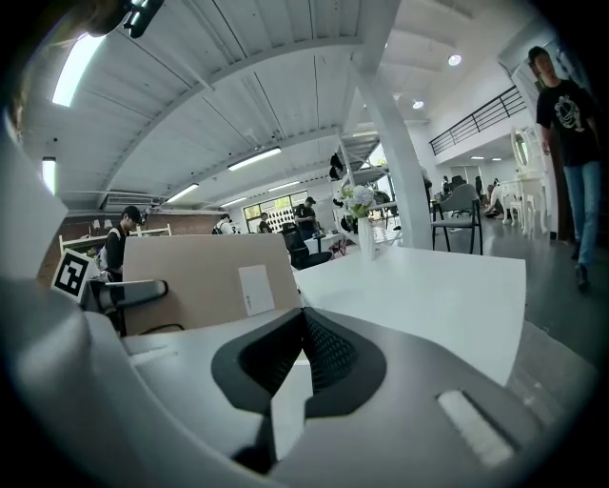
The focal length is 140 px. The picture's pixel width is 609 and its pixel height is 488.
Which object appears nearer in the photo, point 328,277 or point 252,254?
point 252,254

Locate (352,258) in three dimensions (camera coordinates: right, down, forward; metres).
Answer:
(0.280, 0.116, 0.799)

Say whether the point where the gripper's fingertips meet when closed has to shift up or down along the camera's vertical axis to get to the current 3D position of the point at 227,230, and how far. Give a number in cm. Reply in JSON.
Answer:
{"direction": "up", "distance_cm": 23.0}

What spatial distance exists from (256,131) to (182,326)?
3092mm

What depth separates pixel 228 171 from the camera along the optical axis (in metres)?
3.42

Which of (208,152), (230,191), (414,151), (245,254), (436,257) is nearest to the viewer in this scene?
(245,254)

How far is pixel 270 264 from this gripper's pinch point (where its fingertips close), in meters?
0.21

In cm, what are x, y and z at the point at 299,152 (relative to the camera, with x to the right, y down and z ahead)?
(-12.6, -229.4, 347.1)

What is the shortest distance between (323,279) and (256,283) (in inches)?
16.45

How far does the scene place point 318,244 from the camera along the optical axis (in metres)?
2.45

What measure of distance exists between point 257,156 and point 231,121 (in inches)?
33.31

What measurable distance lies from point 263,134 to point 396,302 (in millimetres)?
3253

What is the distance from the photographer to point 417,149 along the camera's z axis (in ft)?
17.61

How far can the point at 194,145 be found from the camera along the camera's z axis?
200.0 centimetres

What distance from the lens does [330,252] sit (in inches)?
91.43

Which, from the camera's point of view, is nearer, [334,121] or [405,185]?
[405,185]

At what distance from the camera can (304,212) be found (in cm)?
308.5

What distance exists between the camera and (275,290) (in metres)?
0.28

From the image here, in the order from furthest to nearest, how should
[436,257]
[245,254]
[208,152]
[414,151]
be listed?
[208,152] → [414,151] → [436,257] → [245,254]

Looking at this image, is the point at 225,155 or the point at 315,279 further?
the point at 225,155

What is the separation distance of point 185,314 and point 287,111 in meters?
2.87

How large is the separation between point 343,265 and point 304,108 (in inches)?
104.41

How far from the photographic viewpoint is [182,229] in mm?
4326

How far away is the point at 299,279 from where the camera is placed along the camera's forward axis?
0.70 meters

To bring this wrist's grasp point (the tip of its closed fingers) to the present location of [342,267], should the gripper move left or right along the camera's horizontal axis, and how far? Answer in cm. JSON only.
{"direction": "right", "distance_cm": 20.1}

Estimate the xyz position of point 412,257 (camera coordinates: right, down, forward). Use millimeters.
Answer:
(496, 88, 564)

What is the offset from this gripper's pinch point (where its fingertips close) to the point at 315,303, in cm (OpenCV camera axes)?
(4.5, 16.5, 35.1)
